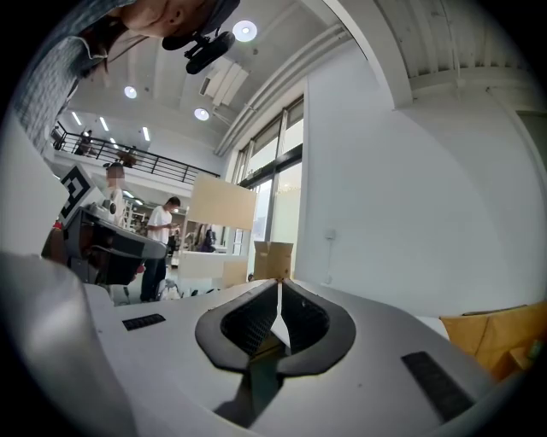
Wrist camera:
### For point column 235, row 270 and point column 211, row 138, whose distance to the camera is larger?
point column 211, row 138

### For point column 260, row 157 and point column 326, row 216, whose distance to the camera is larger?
point column 260, row 157

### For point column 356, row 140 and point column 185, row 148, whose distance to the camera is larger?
point column 185, row 148

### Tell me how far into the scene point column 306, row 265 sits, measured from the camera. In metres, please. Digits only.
1.19

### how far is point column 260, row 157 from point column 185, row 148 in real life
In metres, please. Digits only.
3.68

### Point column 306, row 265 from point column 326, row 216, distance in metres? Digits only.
0.50

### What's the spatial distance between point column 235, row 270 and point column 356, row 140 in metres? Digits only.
2.18

